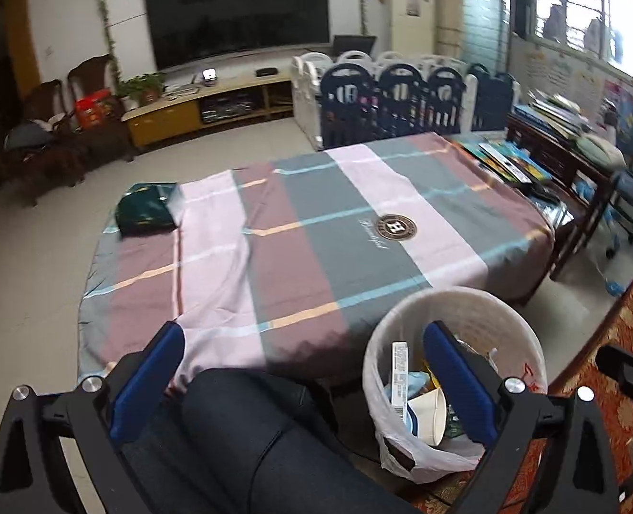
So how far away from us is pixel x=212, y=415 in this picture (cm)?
26.8 cm.
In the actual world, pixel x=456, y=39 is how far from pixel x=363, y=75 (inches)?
66.7 in.
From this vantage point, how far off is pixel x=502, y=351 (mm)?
407 mm.
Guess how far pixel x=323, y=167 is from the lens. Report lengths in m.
0.738 m.
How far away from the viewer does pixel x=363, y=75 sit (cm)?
149.0 cm.
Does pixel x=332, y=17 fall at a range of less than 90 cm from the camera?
No.
